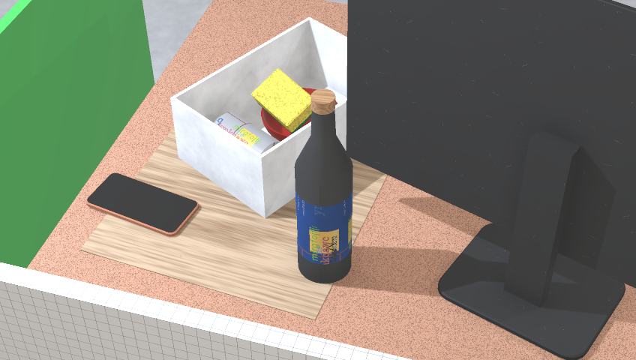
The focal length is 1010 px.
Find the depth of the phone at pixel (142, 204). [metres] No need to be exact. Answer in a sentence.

The camera sees the phone at pixel (142, 204) at a depth of 1.5 m.

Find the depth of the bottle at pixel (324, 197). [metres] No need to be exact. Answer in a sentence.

The camera sees the bottle at pixel (324, 197) at a depth of 1.3 m.

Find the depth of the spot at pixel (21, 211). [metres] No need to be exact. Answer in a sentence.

The camera sees the spot at pixel (21, 211) at a depth of 1.8 m.

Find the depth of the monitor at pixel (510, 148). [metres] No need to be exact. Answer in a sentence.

The camera sees the monitor at pixel (510, 148) at a depth of 1.3 m.

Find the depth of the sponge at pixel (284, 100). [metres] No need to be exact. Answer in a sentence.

The camera sees the sponge at pixel (284, 100) at a depth of 1.6 m.

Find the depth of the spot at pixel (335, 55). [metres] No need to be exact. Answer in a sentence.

The camera sees the spot at pixel (335, 55) at a depth of 1.7 m.

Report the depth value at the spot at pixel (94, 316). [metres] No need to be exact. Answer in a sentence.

Seen from the camera, the spot at pixel (94, 316) lies at a depth of 0.9 m.

